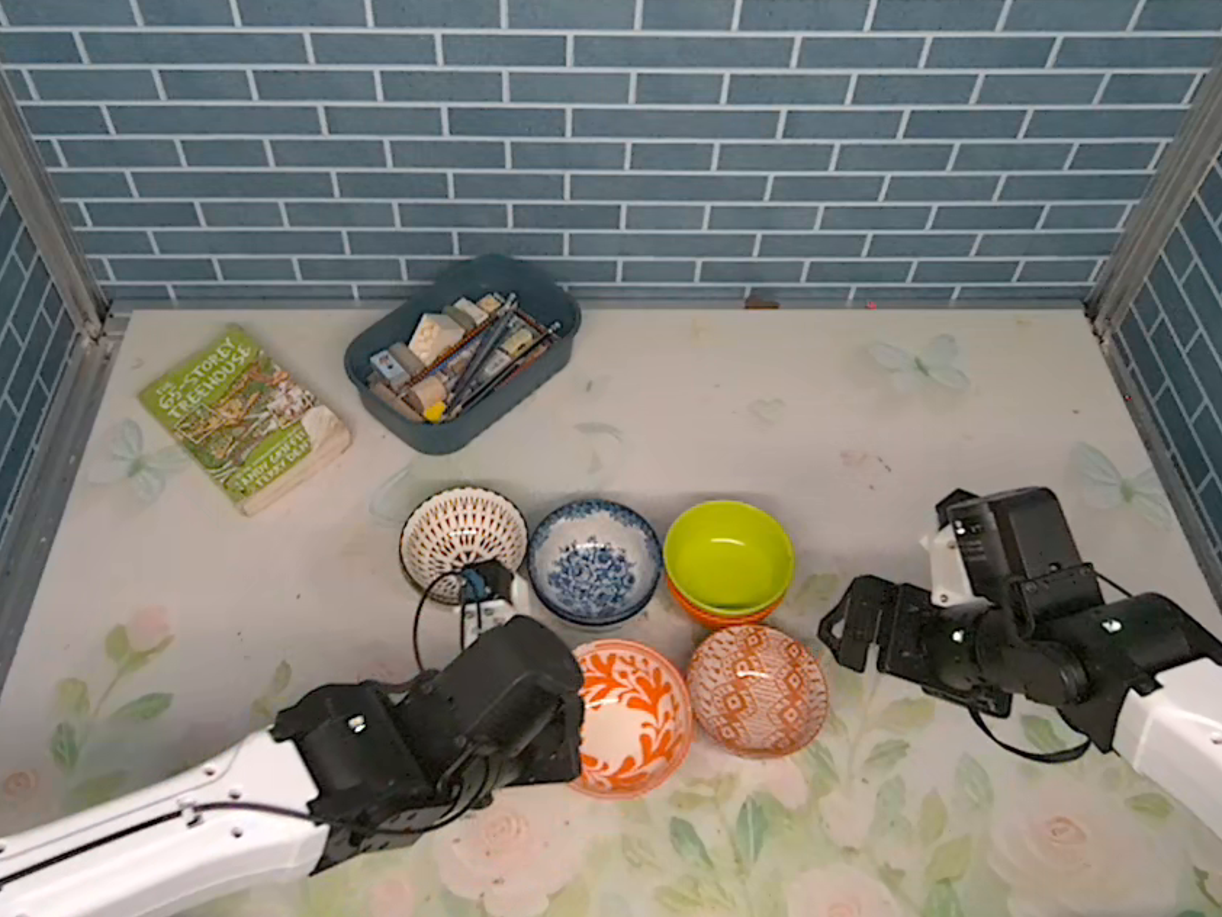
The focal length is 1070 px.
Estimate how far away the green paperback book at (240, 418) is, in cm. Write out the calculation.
Physical size ≈ 12.2 cm
Opposite edges: (194, 457), (287, 379)
Size in pixels = √((287 - 194)² + (457 - 379)²) = 121 px
Depth = focal length × physical size / size in pixels = 1070 × 12.2 / 121 = 107.9 cm
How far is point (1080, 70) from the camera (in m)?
1.040
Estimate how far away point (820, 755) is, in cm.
89.9
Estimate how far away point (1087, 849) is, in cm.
85.2
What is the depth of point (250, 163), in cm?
111.2
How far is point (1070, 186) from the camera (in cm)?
114.3
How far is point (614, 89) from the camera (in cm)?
104.7
